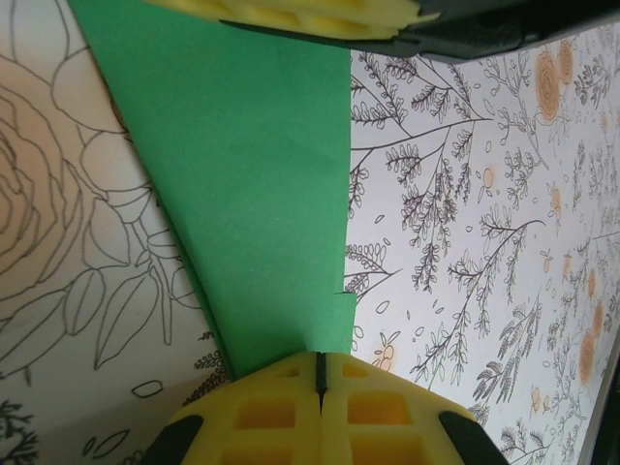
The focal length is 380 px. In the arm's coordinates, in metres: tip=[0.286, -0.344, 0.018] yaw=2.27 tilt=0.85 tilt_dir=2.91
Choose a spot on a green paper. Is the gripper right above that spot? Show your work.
Green paper: pixel (252, 174)
Spot straight below the gripper: (307, 366)
Error right in the picture: about -0.018 m
Error up in the picture: about 0.047 m
Picture right, in the arm's axes = (cos(yaw), sin(yaw)) = (cos(2.27), sin(2.27)) = (-0.644, 0.765)
Picture up, in the arm's axes = (-sin(yaw), cos(yaw)) = (-0.765, -0.644)
Move = error right * picture right + error up * picture up = -0.018 * (-0.644, 0.765) + 0.047 * (-0.765, -0.644) = (-0.024, -0.044) m
New position = tip + move = (0.286, -0.344) + (-0.024, -0.044) = (0.262, -0.388) m
Distance to move = sqrt((-0.024)^2 + (-0.044)^2) = 0.050 m
Lined up (within 0.02 m)? 0.050 >= 0.02, so no
